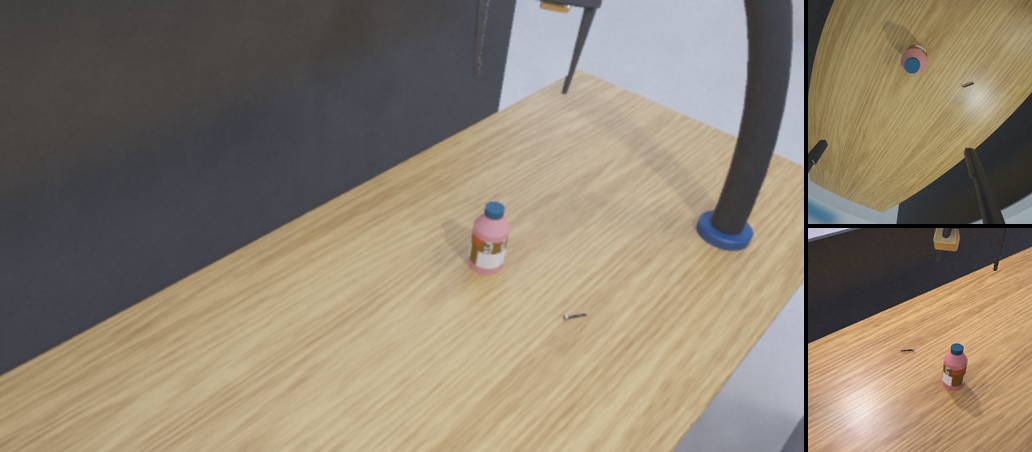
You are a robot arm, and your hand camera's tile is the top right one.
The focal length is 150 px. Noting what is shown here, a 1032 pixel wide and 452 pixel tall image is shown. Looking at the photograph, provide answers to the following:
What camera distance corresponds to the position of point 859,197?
0.889 meters

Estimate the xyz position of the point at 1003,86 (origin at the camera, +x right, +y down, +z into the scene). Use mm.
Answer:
(256, -78, 403)

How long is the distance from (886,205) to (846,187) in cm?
31.4

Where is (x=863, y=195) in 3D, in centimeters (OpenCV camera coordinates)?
(-38.6, 56.6, 85.8)

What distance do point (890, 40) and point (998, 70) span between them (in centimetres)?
30.8

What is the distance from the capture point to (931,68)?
39.2 cm

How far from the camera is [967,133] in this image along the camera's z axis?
50.9 centimetres

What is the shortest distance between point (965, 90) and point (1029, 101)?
1.217 feet

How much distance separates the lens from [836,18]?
0.314 meters

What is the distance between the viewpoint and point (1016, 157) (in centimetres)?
48.1

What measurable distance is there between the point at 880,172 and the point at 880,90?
441 mm

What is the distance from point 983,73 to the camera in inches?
15.29

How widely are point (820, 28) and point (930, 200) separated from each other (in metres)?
1.180

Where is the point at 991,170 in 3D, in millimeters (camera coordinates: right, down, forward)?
(312, 254, 568)

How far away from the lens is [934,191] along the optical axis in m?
0.859

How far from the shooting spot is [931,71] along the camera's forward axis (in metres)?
0.396

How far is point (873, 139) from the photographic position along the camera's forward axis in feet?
1.795
